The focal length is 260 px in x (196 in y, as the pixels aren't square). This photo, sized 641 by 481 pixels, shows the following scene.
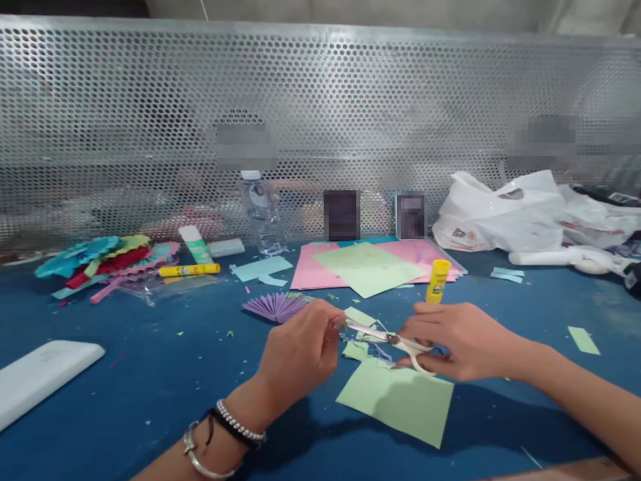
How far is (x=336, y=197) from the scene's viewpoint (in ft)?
1.997

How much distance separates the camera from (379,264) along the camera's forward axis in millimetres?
524

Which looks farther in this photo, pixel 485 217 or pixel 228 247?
pixel 228 247

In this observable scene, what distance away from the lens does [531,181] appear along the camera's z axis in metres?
0.447

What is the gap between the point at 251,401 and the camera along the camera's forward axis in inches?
8.27

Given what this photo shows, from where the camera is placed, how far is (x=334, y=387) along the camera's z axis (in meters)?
0.267

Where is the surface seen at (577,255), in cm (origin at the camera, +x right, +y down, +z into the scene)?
(51.8, 3.6, 45.0)

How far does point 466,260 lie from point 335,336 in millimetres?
429

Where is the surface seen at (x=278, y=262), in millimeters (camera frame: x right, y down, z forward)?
(-88, 64, 587)

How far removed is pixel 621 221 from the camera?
467 millimetres

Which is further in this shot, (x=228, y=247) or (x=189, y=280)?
(x=228, y=247)

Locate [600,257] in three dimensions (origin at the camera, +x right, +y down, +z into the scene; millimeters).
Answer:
(576, 44, 450)

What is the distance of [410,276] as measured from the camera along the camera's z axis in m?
0.463

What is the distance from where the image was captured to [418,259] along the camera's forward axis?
53.0 centimetres

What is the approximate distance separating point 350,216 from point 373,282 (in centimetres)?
25.6

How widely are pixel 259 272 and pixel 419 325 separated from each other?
0.382 meters

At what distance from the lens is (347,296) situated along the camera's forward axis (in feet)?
1.413

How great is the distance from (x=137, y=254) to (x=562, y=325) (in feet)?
2.511

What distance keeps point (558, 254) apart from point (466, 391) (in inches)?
17.03

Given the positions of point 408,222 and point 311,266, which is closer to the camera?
point 311,266

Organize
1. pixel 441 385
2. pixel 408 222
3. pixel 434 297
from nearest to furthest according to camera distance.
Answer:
1. pixel 441 385
2. pixel 434 297
3. pixel 408 222

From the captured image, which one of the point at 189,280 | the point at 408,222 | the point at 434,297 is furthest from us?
the point at 408,222

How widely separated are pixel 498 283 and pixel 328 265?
0.328m
